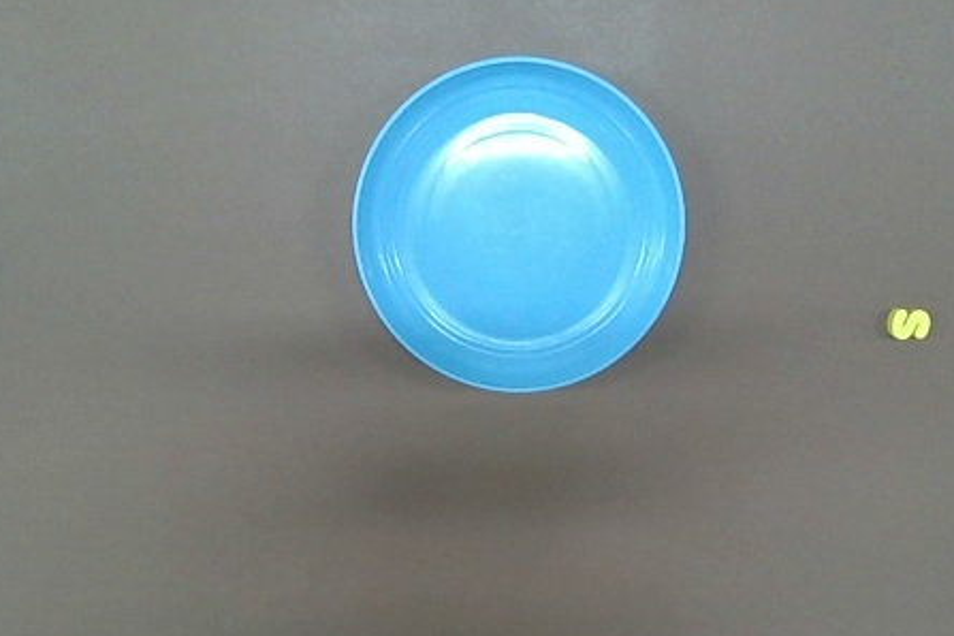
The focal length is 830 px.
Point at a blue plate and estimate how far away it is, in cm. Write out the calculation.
Pixel: (523, 220)
Edges: (519, 58), (519, 391)
Span in pixels = 391 - 58 = 333 px
Real span ≈ 19.7 cm
Depth = focal length · real span / span in pixels = 830 · 19.7 / 333 = 49.1 cm
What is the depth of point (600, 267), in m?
0.52
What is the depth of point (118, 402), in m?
0.54
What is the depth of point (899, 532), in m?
0.57
